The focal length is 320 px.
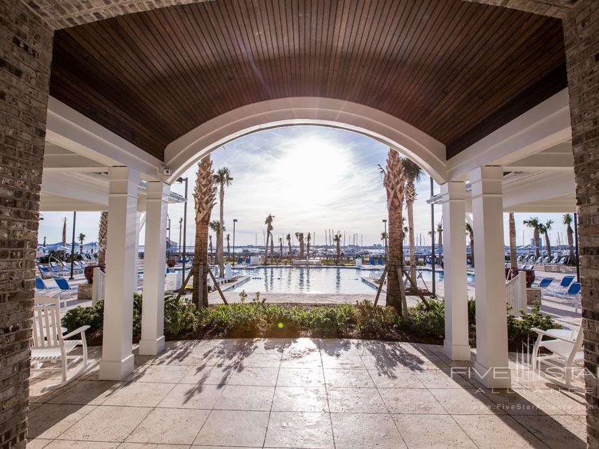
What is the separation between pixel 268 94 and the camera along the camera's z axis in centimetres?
577

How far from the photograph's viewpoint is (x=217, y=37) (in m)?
3.78

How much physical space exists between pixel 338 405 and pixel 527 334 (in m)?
5.14

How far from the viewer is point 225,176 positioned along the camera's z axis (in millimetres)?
24235

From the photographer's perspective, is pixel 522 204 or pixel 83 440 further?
pixel 522 204

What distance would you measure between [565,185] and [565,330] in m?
3.77

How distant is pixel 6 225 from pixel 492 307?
5.68 m

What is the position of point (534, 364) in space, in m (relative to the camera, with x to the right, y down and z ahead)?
(3.75, 2.23, 5.07)

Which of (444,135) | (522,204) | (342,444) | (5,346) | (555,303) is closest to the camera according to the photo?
(5,346)

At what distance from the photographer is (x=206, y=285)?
9173mm

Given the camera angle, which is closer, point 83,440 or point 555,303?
point 83,440

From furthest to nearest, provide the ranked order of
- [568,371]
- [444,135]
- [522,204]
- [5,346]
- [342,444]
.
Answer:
[522,204], [444,135], [568,371], [342,444], [5,346]

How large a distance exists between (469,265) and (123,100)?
115 ft

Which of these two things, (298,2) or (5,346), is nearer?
(5,346)

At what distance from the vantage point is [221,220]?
22.9 m

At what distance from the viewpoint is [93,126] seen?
4.18 m

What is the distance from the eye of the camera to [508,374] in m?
4.59

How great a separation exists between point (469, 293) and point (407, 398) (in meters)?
11.8

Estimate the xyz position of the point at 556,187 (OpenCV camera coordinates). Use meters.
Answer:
(6.00, -0.88, 7.43)

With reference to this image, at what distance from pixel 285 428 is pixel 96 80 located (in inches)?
188

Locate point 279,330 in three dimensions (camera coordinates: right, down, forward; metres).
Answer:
(-0.45, 2.42, 7.23)

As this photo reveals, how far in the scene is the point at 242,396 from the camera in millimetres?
4180

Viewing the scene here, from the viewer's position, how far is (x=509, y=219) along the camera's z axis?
16167 mm
